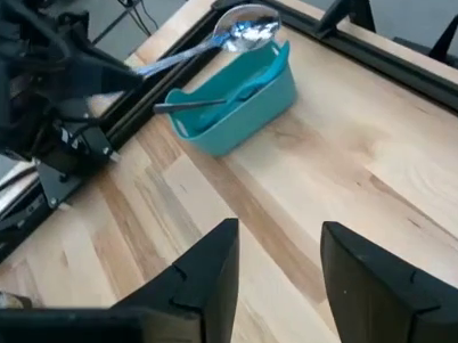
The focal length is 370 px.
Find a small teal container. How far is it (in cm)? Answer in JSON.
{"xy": [215, 127], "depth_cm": 41.7}
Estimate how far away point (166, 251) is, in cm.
43.7
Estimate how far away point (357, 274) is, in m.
0.077
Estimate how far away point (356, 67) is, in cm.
43.9
